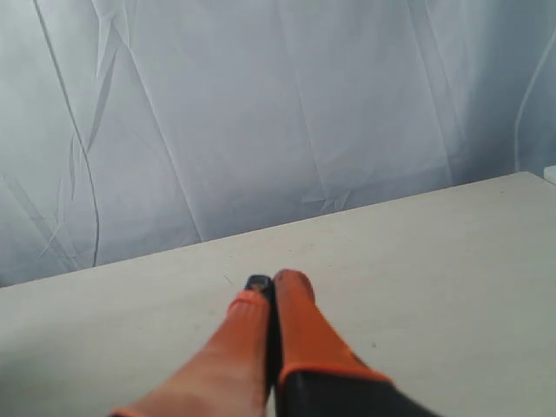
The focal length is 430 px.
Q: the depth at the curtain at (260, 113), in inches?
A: ~26.3 in
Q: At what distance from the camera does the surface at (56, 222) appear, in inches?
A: ~30.2 in
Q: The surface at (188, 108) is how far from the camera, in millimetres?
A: ~669 mm
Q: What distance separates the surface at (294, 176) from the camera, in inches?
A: ~28.1 in
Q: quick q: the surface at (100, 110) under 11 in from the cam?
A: No
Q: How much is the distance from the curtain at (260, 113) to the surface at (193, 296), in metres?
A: ~0.295 m
